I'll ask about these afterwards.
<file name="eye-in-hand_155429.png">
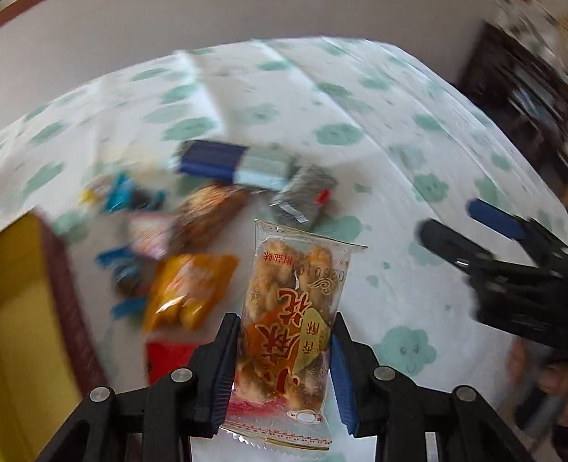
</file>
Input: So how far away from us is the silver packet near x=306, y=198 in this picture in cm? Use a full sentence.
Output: From where the picture was taken, the silver packet near x=306, y=198 is about 24.6 cm away.
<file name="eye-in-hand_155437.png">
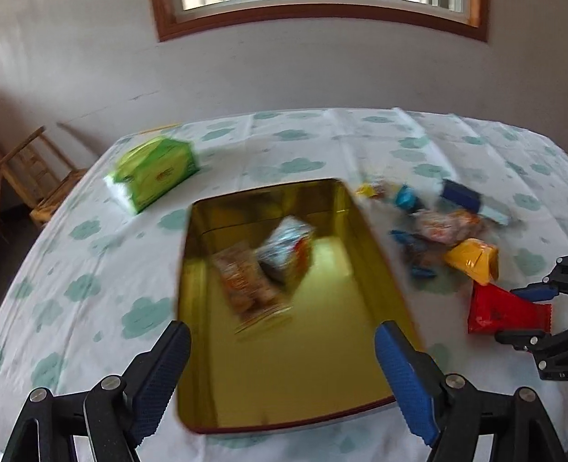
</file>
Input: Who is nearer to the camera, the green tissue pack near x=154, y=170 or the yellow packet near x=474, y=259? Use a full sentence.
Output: Looking at the green tissue pack near x=154, y=170 and the yellow packet near x=474, y=259, the camera sits closer to the yellow packet.
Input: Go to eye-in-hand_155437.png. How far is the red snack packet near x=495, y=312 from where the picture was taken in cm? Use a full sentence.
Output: The red snack packet near x=495, y=312 is at a depth of 18.2 cm.
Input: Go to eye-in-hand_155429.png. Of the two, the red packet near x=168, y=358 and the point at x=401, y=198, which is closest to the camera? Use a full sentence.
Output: Weighing the red packet near x=168, y=358 against the point at x=401, y=198 for camera distance, the nearer is the red packet near x=168, y=358.
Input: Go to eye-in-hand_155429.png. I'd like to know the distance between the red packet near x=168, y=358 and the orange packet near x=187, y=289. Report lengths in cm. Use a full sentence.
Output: As the crow flies, the red packet near x=168, y=358 to the orange packet near x=187, y=289 is 5.3 cm.
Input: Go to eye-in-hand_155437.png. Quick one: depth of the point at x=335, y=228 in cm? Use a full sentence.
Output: From the lens, the point at x=335, y=228 is about 32.5 cm away.
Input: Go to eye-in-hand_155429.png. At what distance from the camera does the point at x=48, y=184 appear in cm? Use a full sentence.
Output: Looking through the camera, the point at x=48, y=184 is about 25.4 cm away.
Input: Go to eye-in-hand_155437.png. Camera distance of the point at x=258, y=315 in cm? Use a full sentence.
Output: The estimated depth of the point at x=258, y=315 from the camera is 24.8 cm.
